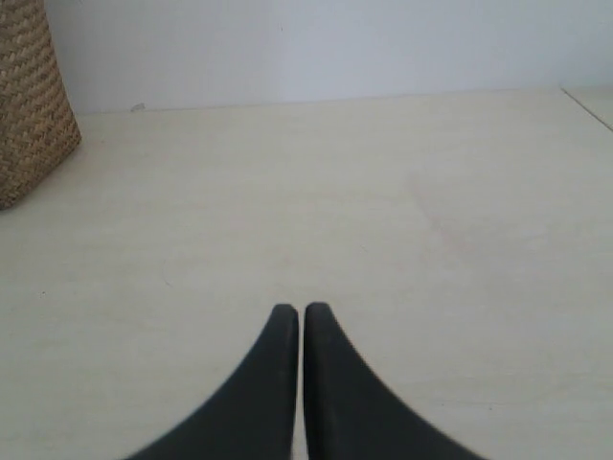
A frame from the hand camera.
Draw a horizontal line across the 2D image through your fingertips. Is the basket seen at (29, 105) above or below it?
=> above
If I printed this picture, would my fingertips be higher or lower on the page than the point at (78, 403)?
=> higher
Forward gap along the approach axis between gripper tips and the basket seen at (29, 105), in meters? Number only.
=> 0.36
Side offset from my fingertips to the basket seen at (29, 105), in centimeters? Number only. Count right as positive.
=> -26
